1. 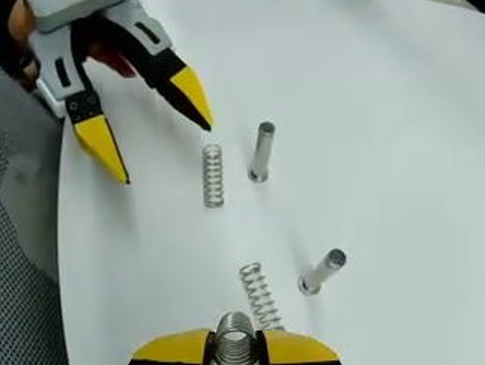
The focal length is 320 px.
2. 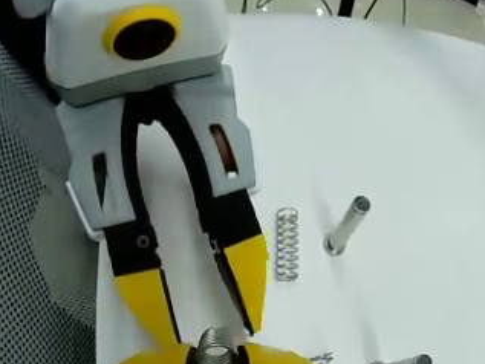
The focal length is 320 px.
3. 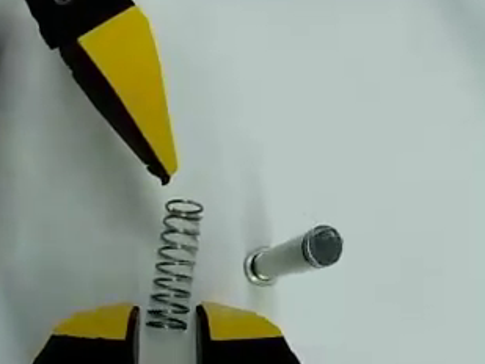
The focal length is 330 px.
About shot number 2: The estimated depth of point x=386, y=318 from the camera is 19 cm.
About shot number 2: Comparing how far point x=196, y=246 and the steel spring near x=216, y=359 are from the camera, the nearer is the steel spring near x=216, y=359.
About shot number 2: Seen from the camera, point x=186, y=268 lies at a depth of 21 cm.
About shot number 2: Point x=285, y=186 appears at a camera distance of 26 cm.
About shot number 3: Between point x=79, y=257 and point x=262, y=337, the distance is 8 cm.
